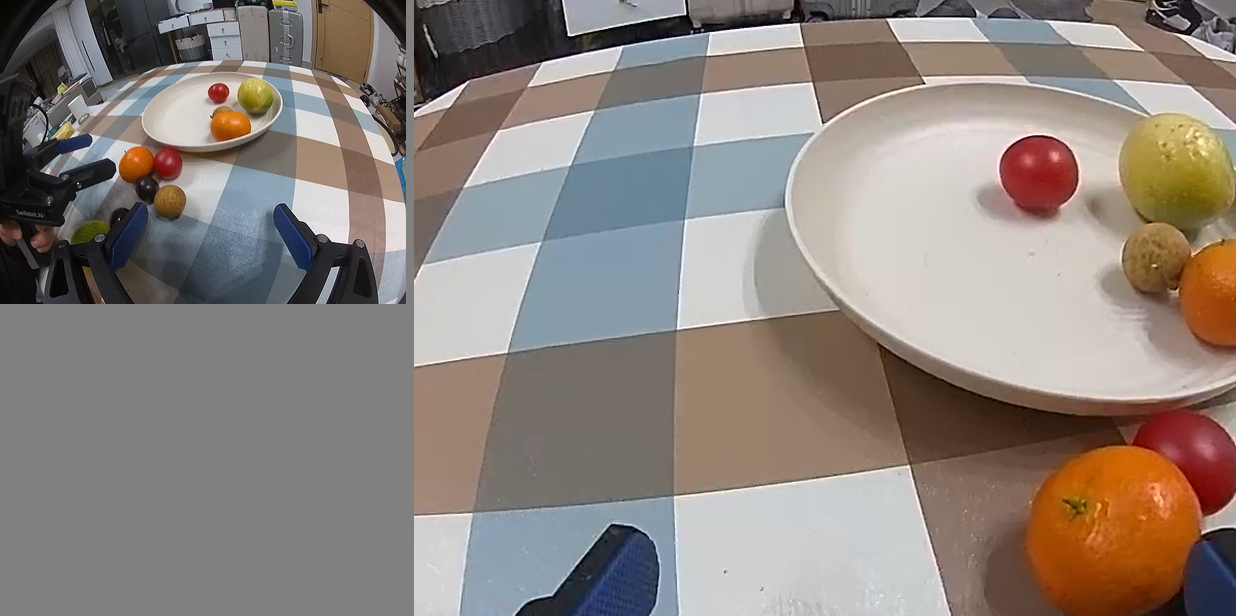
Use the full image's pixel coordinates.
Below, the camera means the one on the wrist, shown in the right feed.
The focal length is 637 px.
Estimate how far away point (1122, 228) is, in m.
0.26
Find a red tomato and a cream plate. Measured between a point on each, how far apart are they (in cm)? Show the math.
Red tomato: at (1039, 171), depth ~ 24.5 cm
Cream plate: at (917, 237), depth ~ 24.3 cm
Offset in the image plane ~ 5.7 cm
Depth offset = 24.5 - 24.3 = 0.2 cm
Total distance = sqrt(offset in the image plane**2 + depth offset**2) = sqrt(5.7**2 + 0.2**2) = 5.7 cm
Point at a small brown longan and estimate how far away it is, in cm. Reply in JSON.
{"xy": [1155, 258], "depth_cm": 21.2}
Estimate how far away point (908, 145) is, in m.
0.28
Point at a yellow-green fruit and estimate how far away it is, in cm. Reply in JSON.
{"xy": [1174, 167], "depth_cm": 23.2}
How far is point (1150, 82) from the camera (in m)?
0.39
